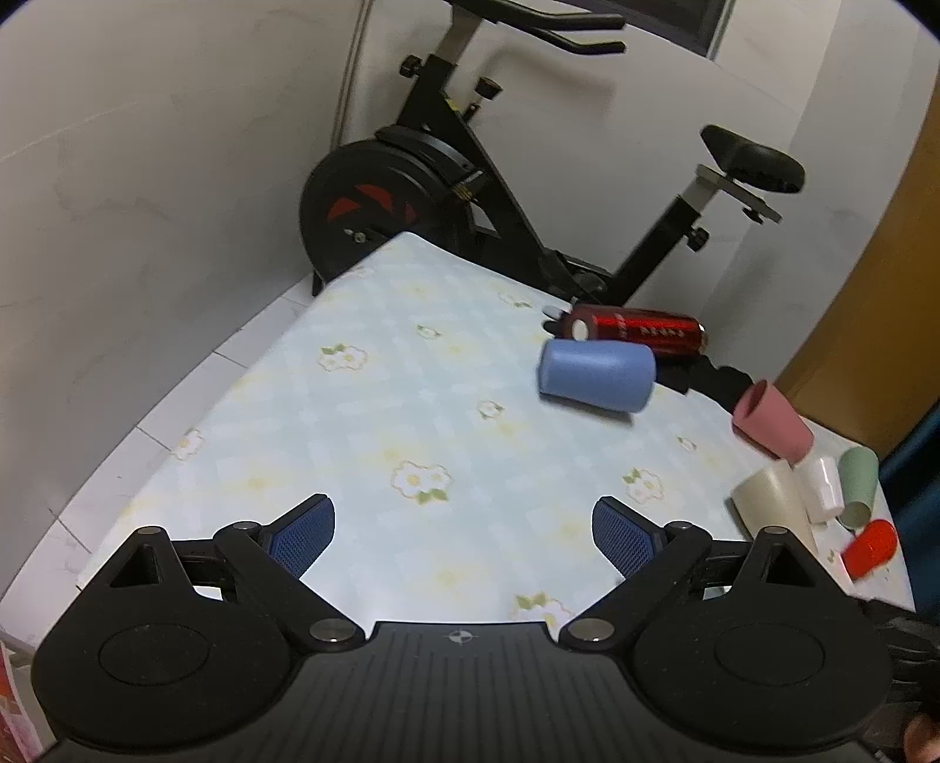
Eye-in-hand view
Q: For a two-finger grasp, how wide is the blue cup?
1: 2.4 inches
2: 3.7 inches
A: 1
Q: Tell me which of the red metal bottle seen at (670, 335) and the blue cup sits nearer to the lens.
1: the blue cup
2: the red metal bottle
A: 1
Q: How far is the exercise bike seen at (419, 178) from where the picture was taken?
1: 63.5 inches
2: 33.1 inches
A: 2
